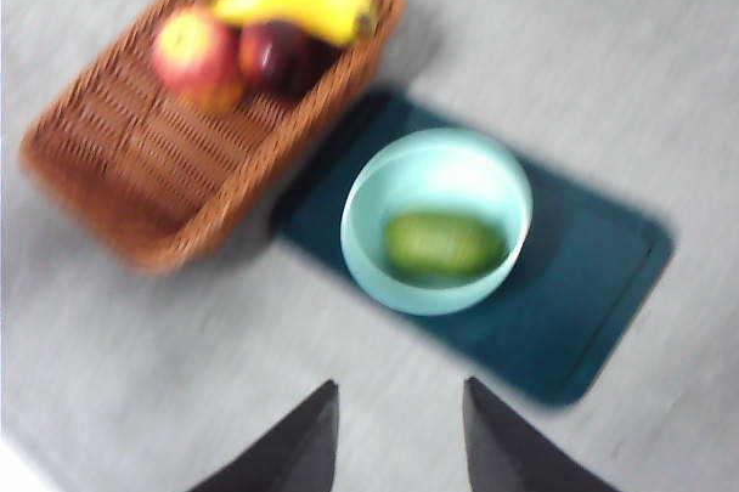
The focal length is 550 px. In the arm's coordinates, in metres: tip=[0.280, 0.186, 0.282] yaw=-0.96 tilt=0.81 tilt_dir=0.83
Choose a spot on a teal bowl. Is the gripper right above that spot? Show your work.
Teal bowl: pixel (364, 238)
Going straight down, the gripper lands at: (482, 470)
Offset right in the image ~ -0.069 m
Offset up in the image ~ 0.144 m
Image right, in the arm's axes = (cos(yaw), sin(yaw)) = (cos(-0.96), sin(-0.96)) = (0.574, -0.819)
Image up, in the arm's axes = (-sin(yaw), cos(yaw)) = (0.819, 0.574)
Move = offset right * image right + offset up * image up = -0.069 * (0.574, -0.819) + 0.144 * (0.819, 0.574) = (0.078, 0.139) m
New position = tip + move = (0.280, 0.186) + (0.078, 0.139) = (0.358, 0.325) m
Distance to move = sqrt(0.078**2 + 0.139**2) = 0.159 m
Lined up (within 0.02 m)? 0.159 >= 0.02, so no
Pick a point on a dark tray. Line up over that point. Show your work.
Dark tray: pixel (585, 303)
Going straight down, the gripper lands at: (482, 470)
Offset right in the image ~ 0.075 m
Offset up in the image ~ 0.105 m
Image right, in the arm's axes = (cos(yaw), sin(yaw)) = (cos(-0.96), sin(-0.96)) = (0.574, -0.819)
Image up, in the arm's axes = (-sin(yaw), cos(yaw)) = (0.819, 0.574)
Move = offset right * image right + offset up * image up = 0.075 * (0.574, -0.819) + 0.105 * (0.819, 0.574) = (0.129, -0.001) m
New position = tip + move = (0.280, 0.186) + (0.129, -0.001) = (0.409, 0.185) m
Distance to move = sqrt(0.129**2 + (-0.001)**2) = 0.129 m
Lined up already (within 0.02 m)? 0.129 >= 0.02, so no
